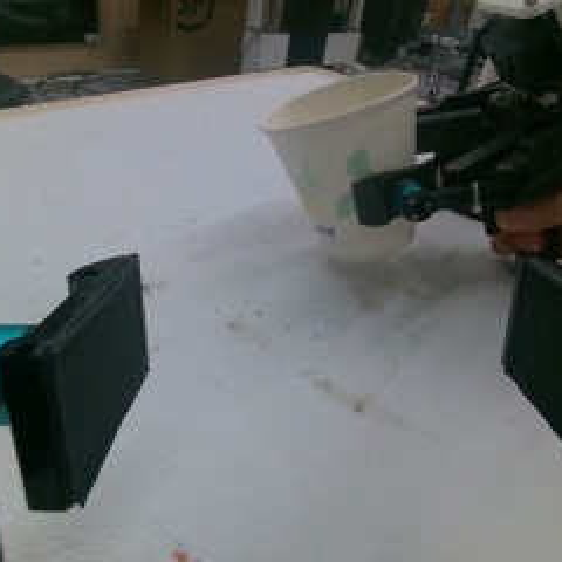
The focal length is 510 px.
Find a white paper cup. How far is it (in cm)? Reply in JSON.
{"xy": [340, 132], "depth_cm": 23.6}
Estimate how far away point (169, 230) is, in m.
0.304
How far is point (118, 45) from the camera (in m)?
2.683
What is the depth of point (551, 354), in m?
0.091
